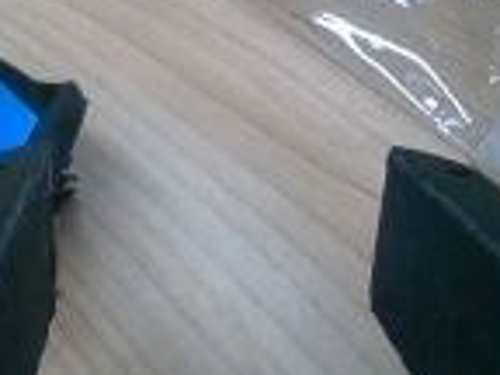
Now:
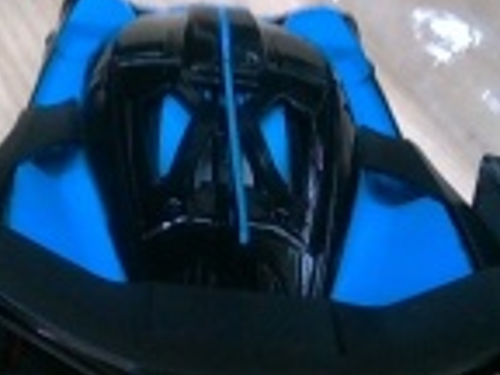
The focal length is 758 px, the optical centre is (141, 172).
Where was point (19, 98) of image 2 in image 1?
out of view
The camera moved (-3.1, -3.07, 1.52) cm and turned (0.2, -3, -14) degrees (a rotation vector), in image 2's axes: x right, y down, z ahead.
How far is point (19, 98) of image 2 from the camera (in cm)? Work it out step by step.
Same point in image 1: out of view, so can't triangulate
Depth: about 19.6 cm
